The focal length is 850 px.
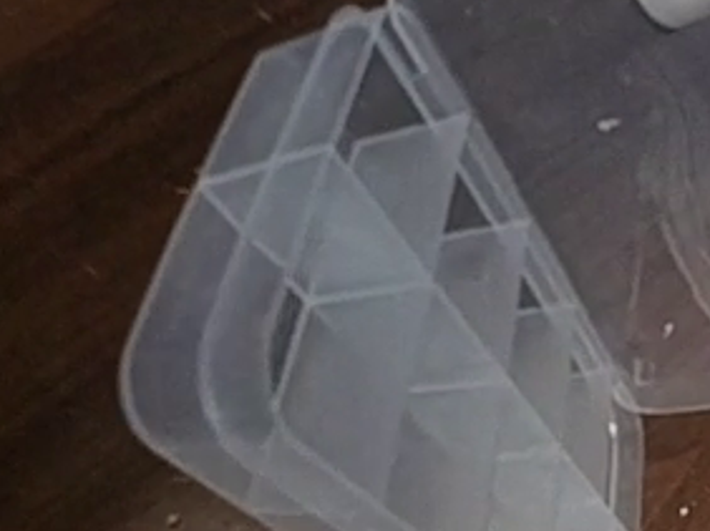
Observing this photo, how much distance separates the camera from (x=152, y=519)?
0.547 ft

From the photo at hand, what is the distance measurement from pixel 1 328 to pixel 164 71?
0.218 feet

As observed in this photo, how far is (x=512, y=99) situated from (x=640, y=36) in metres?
0.024

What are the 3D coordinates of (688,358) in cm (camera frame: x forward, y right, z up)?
(17.1, 7.1, -2.0)

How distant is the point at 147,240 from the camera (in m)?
0.178

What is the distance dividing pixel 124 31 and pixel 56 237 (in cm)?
4.9

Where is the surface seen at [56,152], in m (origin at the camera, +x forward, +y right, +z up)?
(0.172, -0.064, 0.024)

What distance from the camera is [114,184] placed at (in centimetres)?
17.7

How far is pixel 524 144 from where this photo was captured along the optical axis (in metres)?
0.139

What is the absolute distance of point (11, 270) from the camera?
0.164m

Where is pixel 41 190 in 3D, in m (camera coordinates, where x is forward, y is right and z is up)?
(0.170, -0.066, 0.016)

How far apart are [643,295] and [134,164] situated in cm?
11.0

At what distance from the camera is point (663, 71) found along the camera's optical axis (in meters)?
0.119

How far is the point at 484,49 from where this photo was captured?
0.124 meters

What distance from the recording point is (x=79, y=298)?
0.556 ft

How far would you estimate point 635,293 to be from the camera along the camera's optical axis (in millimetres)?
164
